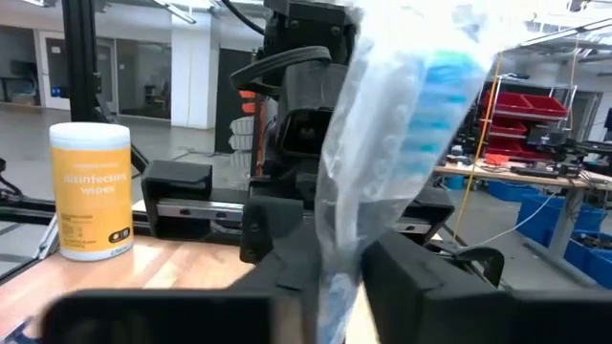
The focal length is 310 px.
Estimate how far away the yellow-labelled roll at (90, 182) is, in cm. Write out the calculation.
Real size ≈ 22.0 cm
Edge pixels: (89, 123), (93, 260)
Size in pixels = sqrt((93 - 89)^2 + (260 - 123)^2) = 137 px
Distance = focal length * real size / size in pixels = 310 * 22.0 / 137 = 49.8 cm
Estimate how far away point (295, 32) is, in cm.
19.6
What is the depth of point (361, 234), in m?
0.082
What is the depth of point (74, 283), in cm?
44.0
